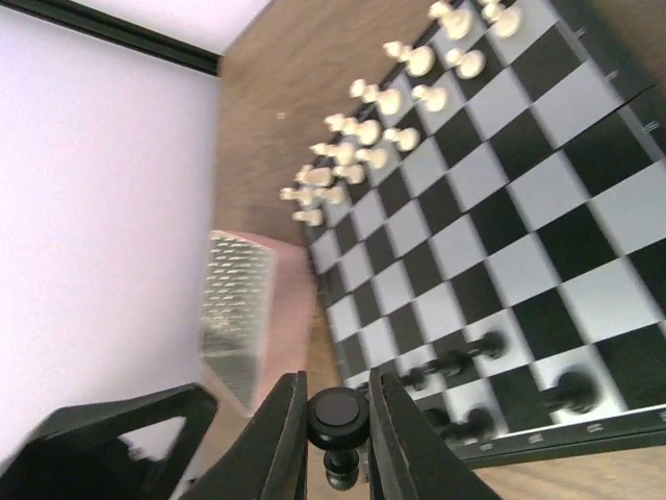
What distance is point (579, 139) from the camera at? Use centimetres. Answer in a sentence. The range from the camera to point (579, 139) is 20.6 cm.
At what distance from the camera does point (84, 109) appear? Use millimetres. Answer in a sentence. From the viewpoint of this photo, point (84, 109) is 615 mm away.
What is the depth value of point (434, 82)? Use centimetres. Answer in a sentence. Measured from the camera, point (434, 82) is 28.3 cm away.
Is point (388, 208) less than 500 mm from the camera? yes
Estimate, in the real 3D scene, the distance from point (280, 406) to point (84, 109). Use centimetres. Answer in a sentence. distance from point (280, 406) to point (84, 109) is roughly 69.9 cm
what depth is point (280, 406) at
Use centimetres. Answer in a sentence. The estimated depth of point (280, 406) from the camera is 7.2 cm.
